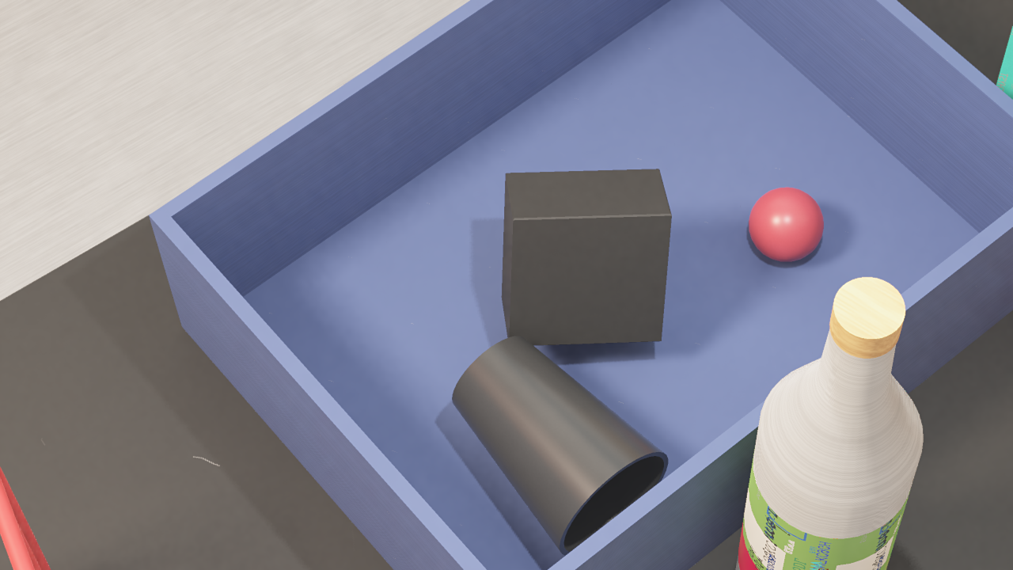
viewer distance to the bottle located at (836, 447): 1.01 m
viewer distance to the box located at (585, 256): 1.21 m
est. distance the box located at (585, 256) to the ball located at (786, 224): 0.13 m
